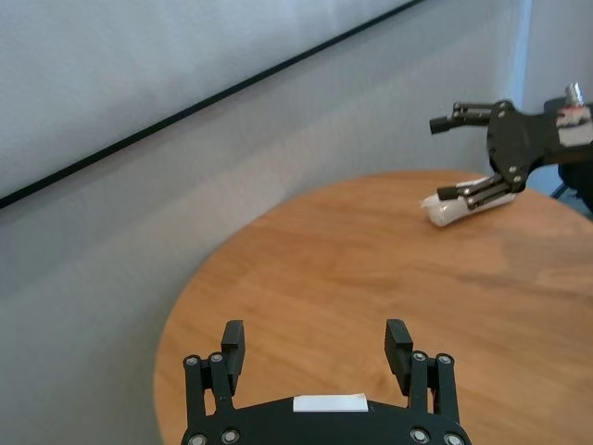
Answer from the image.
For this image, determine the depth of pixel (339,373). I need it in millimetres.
393 mm
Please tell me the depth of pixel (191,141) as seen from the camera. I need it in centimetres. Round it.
61 cm
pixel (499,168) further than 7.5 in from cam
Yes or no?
yes
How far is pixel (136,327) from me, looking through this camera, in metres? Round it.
0.65 m
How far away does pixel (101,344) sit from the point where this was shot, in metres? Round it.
0.62 m
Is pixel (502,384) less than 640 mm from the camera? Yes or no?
yes
